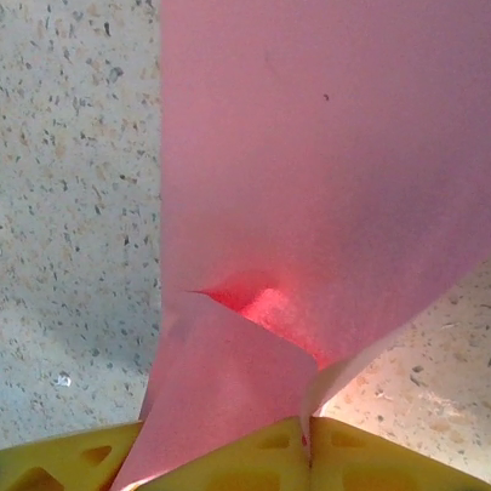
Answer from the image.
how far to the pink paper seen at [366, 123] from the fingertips About 2.6 inches.
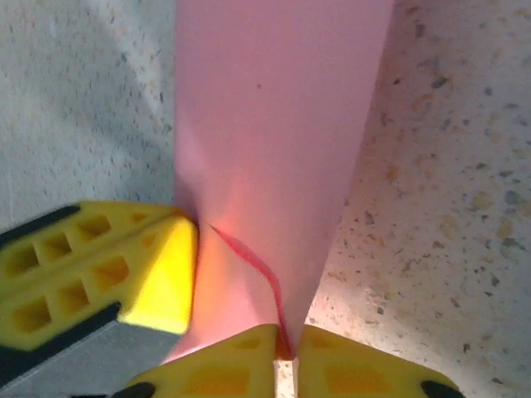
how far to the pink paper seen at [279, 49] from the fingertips About 3.0 inches.
